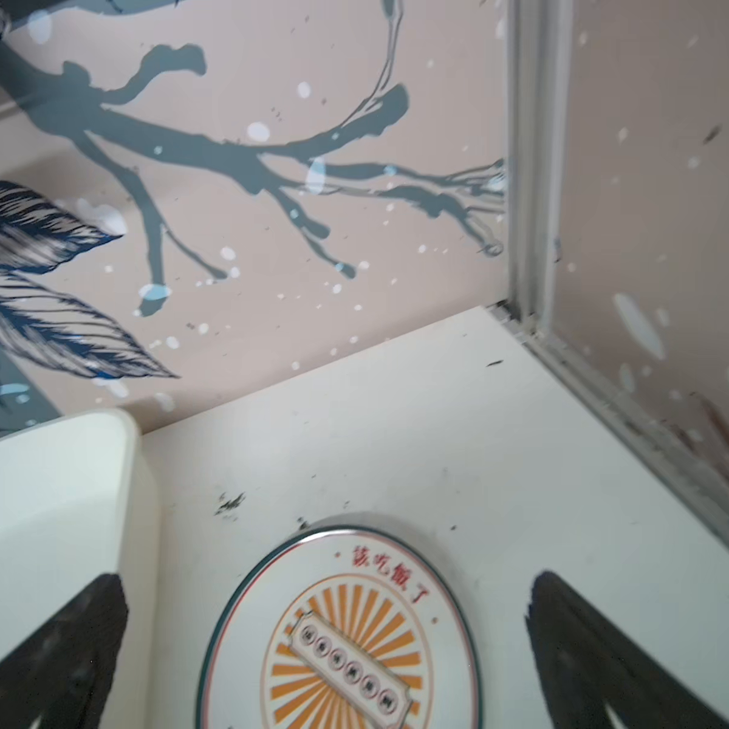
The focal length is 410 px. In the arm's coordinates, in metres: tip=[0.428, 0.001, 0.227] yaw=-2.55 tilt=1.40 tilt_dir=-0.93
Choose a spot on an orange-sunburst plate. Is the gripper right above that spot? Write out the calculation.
Orange-sunburst plate: at (345, 650)
Going straight down, the gripper lands: below the image
Offset right in the image ≈ -0.044 m
Offset up in the image ≈ 0.063 m
Image right, in the arm's axes = (cos(yaw), sin(yaw)) = (cos(-2.55), sin(-2.55)) = (-0.830, -0.558)
Image up, in the arm's axes = (-sin(yaw), cos(yaw)) = (0.558, -0.830)
Move = offset right × image right + offset up × image up = -0.044 × (-0.830, -0.558) + 0.063 × (0.558, -0.830) = (0.072, -0.028) m
Goal = tip + move = (0.428, 0.001) + (0.072, -0.028) = (0.500, -0.027) m
Distance to move = √(0.072² + (-0.028)²) = 0.077 m
Lined up (within 0.02 m)? 0.077 ≥ 0.02, so no
